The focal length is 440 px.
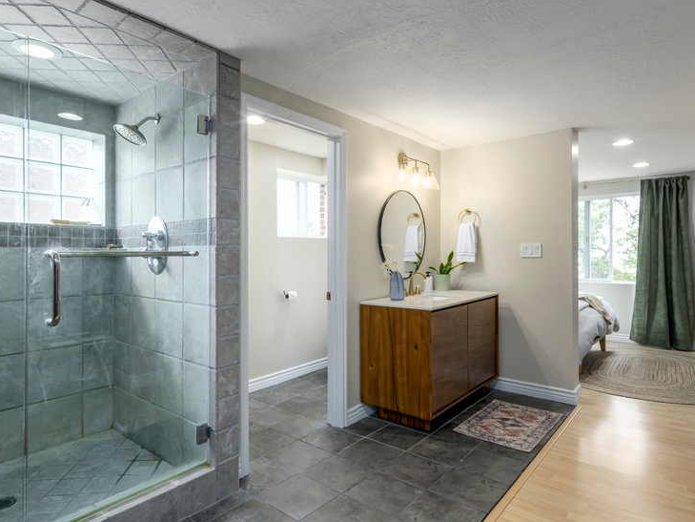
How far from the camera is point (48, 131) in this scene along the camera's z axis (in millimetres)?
1804

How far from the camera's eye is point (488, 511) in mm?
2105

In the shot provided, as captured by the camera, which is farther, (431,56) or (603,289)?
(603,289)

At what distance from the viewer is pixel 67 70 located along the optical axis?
71.5 inches

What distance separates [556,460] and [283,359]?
7.93 feet

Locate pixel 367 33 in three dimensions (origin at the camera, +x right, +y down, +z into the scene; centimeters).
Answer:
(9, -105, 206)

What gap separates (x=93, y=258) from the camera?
1.92 meters

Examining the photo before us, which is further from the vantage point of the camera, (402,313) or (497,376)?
(497,376)

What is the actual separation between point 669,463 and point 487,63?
2.53 metres

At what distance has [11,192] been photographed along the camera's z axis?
1746mm

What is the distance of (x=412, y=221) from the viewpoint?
12.5ft

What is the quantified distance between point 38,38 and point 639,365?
18.9ft

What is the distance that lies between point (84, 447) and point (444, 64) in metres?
2.61

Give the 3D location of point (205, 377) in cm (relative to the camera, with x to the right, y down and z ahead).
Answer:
(-72, 59, 215)

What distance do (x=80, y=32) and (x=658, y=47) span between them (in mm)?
2733

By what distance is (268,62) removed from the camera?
7.61 ft

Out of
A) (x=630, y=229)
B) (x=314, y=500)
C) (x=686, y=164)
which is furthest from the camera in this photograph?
(x=630, y=229)

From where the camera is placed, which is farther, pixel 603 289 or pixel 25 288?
pixel 603 289

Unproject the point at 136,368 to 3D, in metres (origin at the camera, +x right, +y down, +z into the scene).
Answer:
(-1.05, 0.53, 2.08)

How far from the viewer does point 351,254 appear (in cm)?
314

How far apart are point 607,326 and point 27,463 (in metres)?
5.61

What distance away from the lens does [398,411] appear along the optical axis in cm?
307

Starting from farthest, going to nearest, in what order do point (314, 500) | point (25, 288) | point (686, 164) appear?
point (686, 164)
point (314, 500)
point (25, 288)
